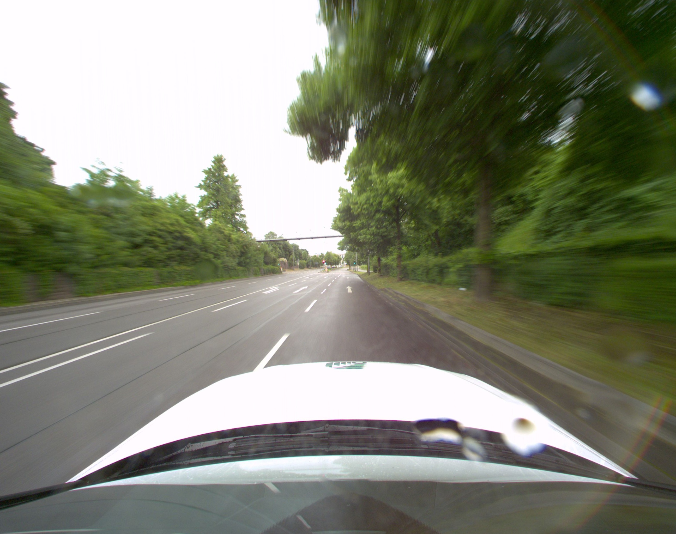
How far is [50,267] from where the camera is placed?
36.5ft

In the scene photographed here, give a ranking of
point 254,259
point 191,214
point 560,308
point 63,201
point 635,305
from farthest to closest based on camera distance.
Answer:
1. point 254,259
2. point 191,214
3. point 63,201
4. point 560,308
5. point 635,305

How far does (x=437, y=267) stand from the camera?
1133 cm

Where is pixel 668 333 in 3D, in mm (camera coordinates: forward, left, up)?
(3221, -4147, -858)

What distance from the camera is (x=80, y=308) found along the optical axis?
33.9ft

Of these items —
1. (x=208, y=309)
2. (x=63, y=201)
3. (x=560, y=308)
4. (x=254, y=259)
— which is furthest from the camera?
(x=254, y=259)

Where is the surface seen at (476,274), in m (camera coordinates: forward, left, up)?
(6.64, -3.51, -0.22)

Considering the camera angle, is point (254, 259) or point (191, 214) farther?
point (254, 259)

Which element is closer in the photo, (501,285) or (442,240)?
(501,285)

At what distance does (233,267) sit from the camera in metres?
30.2

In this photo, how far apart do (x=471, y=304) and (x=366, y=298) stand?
617 centimetres

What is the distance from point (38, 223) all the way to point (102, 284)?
12.2 feet

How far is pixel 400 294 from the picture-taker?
37.0 feet

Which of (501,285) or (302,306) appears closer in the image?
(501,285)

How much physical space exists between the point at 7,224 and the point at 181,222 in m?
11.7

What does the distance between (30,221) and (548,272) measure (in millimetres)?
18027

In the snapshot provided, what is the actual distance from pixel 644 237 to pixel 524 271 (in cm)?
371

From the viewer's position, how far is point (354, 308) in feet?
30.6

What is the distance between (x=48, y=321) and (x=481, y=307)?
492 inches

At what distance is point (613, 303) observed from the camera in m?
4.05

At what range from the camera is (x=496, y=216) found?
18.4m

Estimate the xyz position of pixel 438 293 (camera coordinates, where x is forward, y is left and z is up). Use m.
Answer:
(9.40, -3.56, -1.04)

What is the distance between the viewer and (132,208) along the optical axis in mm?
16082
